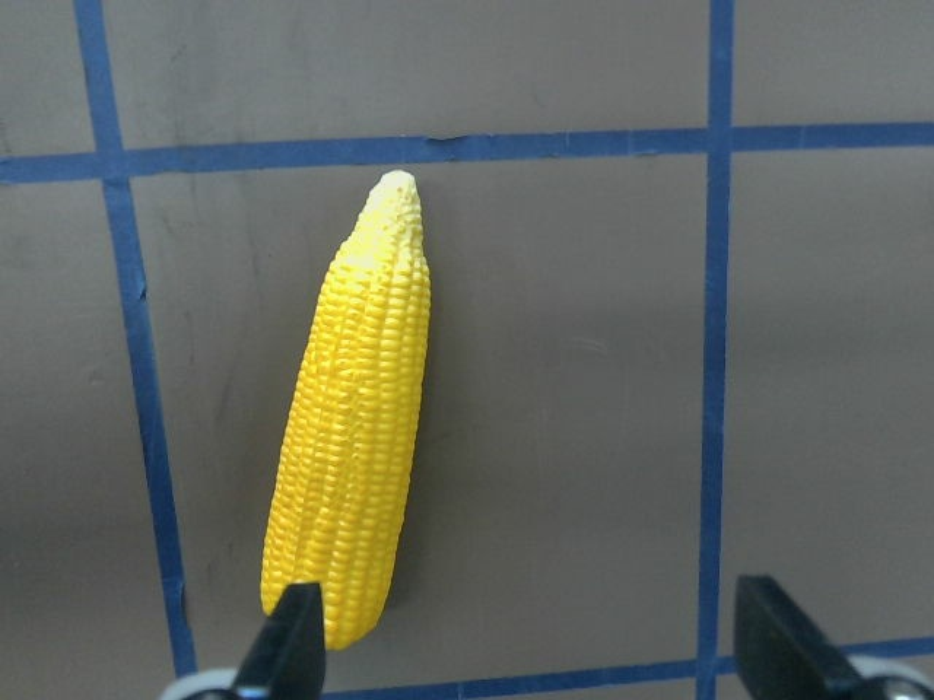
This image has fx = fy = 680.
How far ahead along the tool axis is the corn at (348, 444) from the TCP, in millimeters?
94 millimeters

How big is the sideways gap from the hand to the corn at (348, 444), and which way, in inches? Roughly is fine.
2 inches to the left

